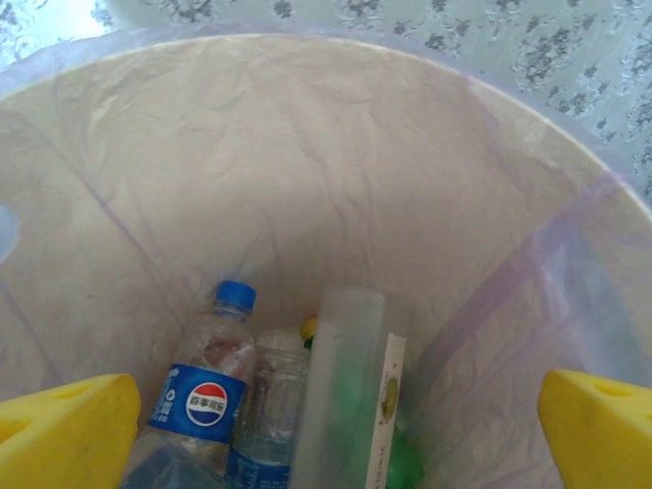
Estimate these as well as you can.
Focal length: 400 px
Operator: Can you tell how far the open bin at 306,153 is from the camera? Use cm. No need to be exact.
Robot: Approx. 25 centimetres.
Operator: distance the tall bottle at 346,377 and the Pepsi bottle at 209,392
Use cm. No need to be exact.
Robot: Approx. 9 centimetres.
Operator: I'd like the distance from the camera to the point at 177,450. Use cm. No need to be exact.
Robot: Approx. 24 centimetres.
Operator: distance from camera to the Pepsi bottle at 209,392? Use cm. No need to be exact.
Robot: Approx. 26 centimetres.
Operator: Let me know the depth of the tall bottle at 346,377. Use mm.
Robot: Approx. 270 millimetres.
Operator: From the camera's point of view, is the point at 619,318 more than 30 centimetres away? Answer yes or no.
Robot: No.
